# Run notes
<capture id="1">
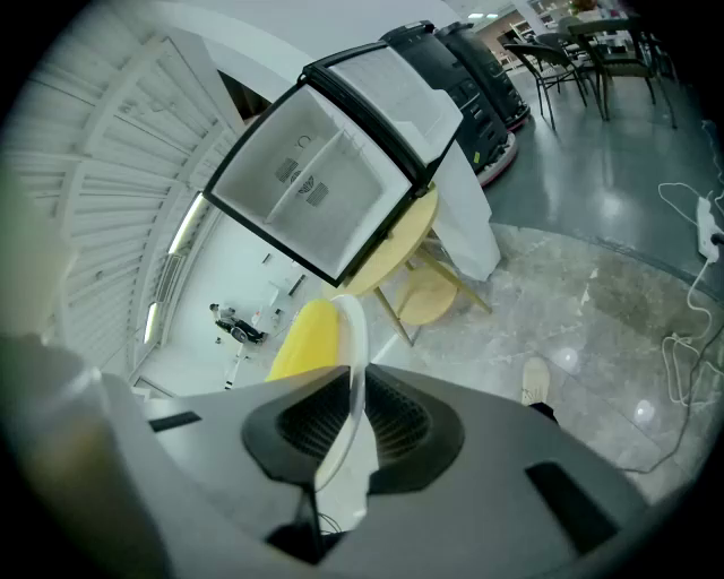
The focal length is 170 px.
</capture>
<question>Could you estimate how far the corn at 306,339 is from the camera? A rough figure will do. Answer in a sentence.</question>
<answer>From where the picture was taken, the corn at 306,339 is about 13 cm away.</answer>
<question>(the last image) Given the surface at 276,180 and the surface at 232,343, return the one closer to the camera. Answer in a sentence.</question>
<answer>Out of the surface at 276,180 and the surface at 232,343, closest to the camera is the surface at 276,180.</answer>
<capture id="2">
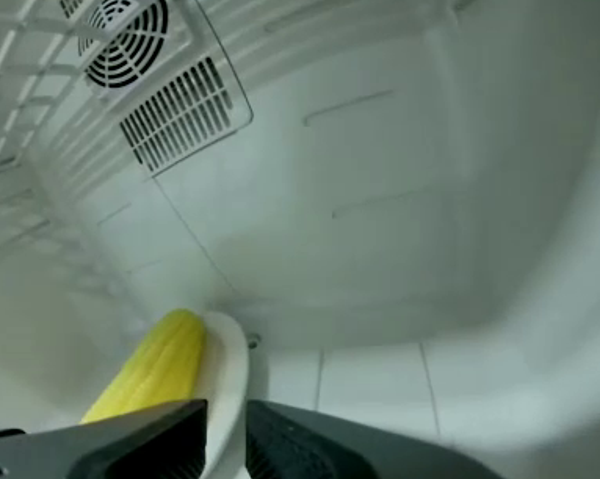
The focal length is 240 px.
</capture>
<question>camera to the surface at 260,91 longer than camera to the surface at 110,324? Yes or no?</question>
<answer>No</answer>
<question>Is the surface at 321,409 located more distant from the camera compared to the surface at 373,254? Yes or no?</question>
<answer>No</answer>
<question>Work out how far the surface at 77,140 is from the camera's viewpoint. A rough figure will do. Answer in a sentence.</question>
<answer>The distance from the camera to the surface at 77,140 is 15 cm.</answer>
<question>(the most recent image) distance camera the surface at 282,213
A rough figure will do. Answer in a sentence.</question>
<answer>The camera sees the surface at 282,213 at a depth of 17 cm.</answer>
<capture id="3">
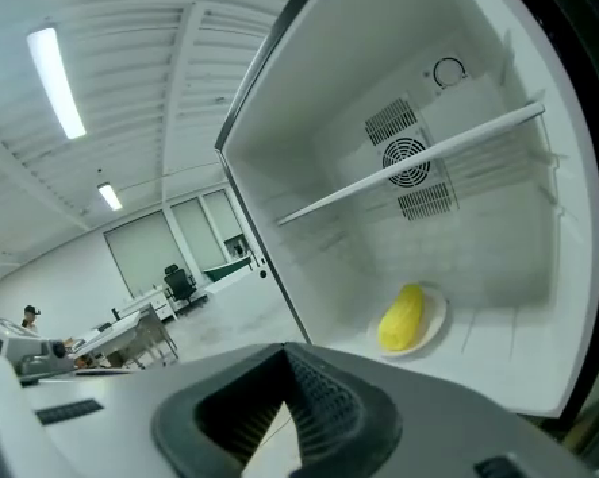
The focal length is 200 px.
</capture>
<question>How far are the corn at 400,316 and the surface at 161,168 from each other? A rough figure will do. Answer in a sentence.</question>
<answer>The corn at 400,316 and the surface at 161,168 sit about 425 cm from each other.</answer>
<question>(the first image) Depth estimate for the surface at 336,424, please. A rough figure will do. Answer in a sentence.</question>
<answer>The z-distance from the camera to the surface at 336,424 is 9 cm.</answer>
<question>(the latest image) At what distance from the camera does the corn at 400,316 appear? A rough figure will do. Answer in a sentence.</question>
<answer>The photo places the corn at 400,316 at a depth of 27 cm.</answer>
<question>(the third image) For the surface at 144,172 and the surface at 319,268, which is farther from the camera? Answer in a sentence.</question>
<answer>Between the surface at 144,172 and the surface at 319,268, the more distant from the lens is the surface at 144,172.</answer>
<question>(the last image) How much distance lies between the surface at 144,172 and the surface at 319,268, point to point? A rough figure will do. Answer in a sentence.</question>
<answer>Going straight from the surface at 144,172 to the surface at 319,268 covers 401 cm.</answer>
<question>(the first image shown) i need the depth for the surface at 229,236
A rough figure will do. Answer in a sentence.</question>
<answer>The distance between the camera and the surface at 229,236 comes out to 316 cm.</answer>
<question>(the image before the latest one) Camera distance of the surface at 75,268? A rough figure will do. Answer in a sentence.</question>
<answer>The depth of the surface at 75,268 is 18 cm.</answer>
